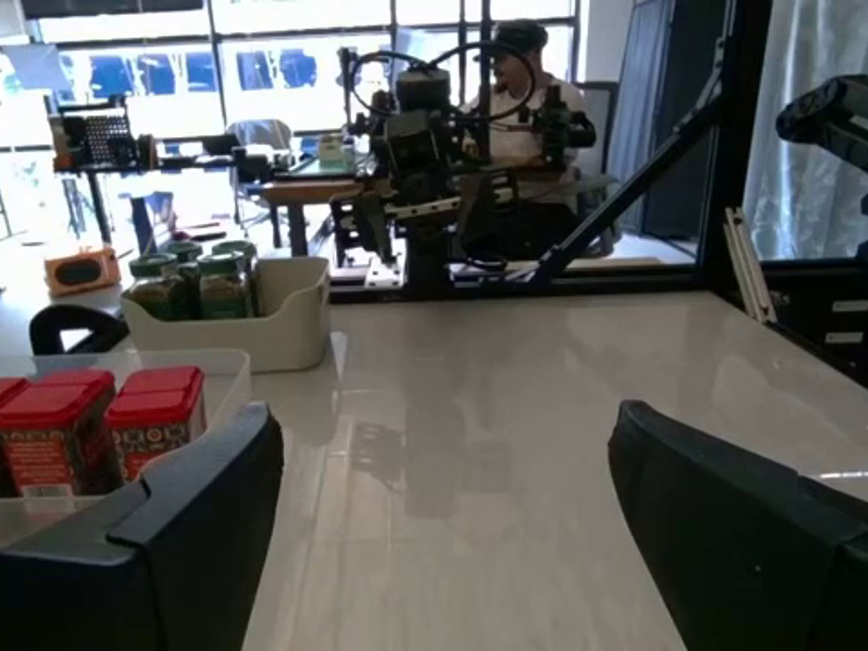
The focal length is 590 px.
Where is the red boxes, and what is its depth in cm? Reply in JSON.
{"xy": [51, 431], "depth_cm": 30.6}
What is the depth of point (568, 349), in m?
0.471
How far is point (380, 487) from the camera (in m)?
0.330
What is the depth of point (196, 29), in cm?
300.0
